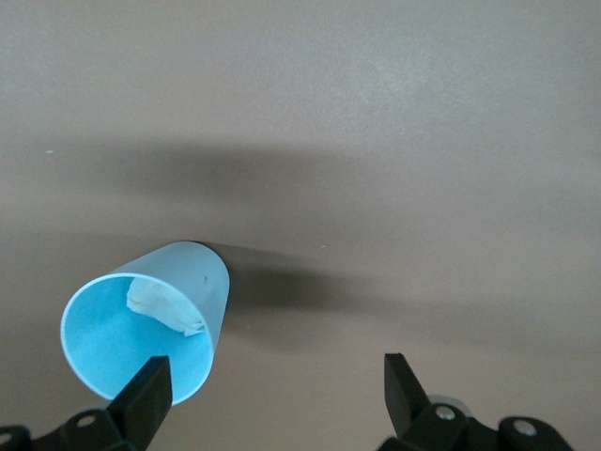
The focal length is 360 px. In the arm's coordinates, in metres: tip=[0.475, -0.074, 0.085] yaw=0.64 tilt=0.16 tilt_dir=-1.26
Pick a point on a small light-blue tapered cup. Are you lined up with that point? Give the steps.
Small light-blue tapered cup: at (107, 338)
Where the gripper would land: (292, 279)
Gap right in the picture ≈ -0.105 m
Gap up in the picture ≈ -0.018 m
Picture right, in the arm's axes = (cos(yaw), sin(yaw)) = (cos(0.64), sin(0.64)) = (0.802, 0.597)
Picture up, in the arm's axes = (-sin(yaw), cos(yaw)) = (-0.597, 0.802)
Move = gap right × picture right + gap up × picture up = -0.105 × (0.802, 0.597) + (-0.018) × (-0.597, 0.802) = (-0.073, -0.077) m
Target = tip + move = (0.475, -0.074) + (-0.073, -0.077) = (0.402, -0.151) m
Distance to move = √((-0.073)² + (-0.077)²) = 0.106 m
Lined up (within 0.02 m)? 0.106 ≥ 0.02, so no
